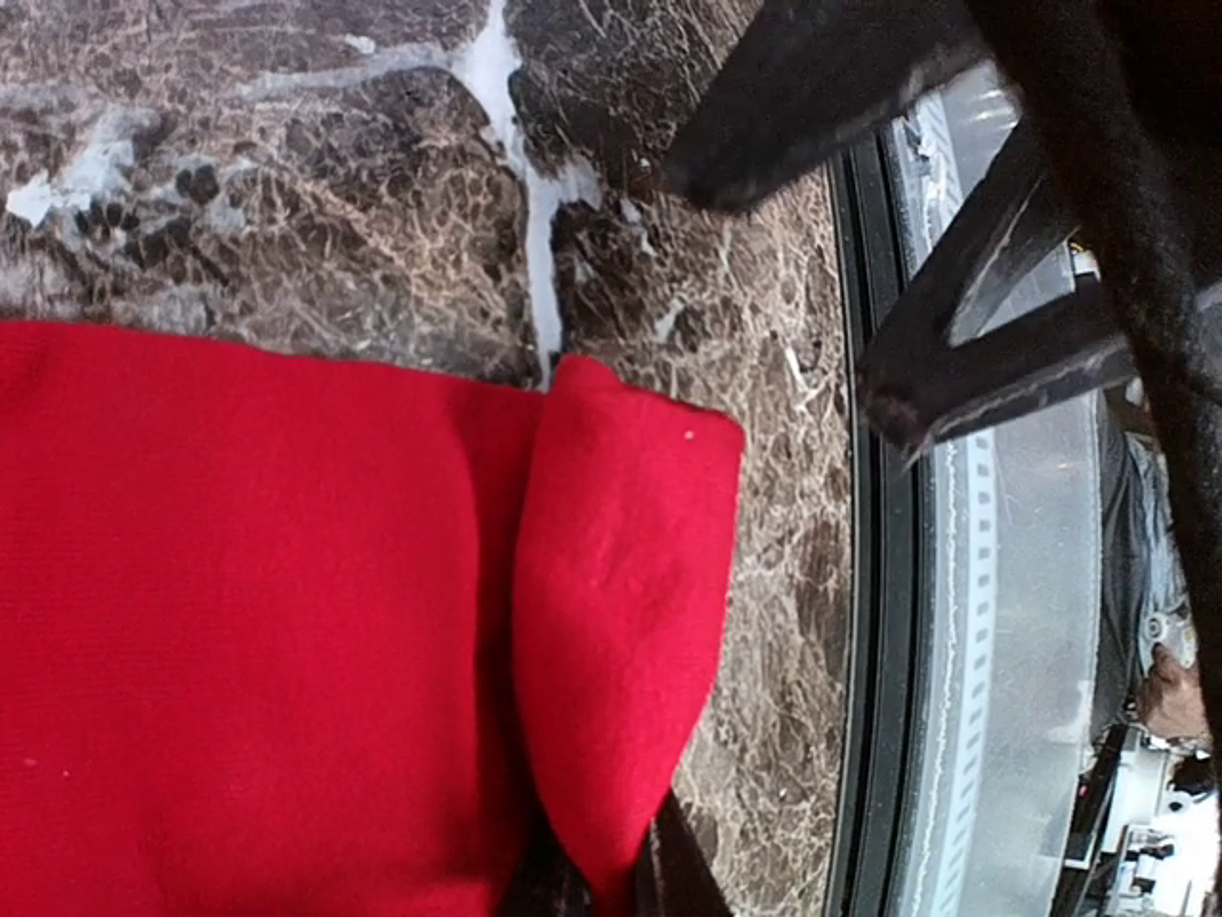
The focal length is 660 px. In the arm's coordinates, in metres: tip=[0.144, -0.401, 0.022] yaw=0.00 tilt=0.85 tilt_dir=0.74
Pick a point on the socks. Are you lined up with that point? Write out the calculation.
Socks: pixel (251, 633)
Spot straight below the gripper: (566, 784)
Gap right in the image ≈ -0.050 m
Gap up in the image ≈ 0.030 m
Image right, in the arm's axes = (cos(yaw), sin(yaw)) = (cos(0.00), sin(0.00)) = (1.000, 0.000)
Image up, in the arm's axes = (-sin(yaw), cos(yaw)) = (0.000, 1.000)
Move = gap right * image right + gap up * image up = -0.050 * (1.000, 0.000) + 0.030 * (0.000, 1.000) = (-0.050, 0.030) m
Goal = tip + move = (0.144, -0.401) + (-0.050, 0.030) = (0.094, -0.371) m
Length of the move = sqrt((-0.050)^2 + 0.030^2) = 0.058 m
Lined up (within 0.02 m)? 0.058 >= 0.02, so no
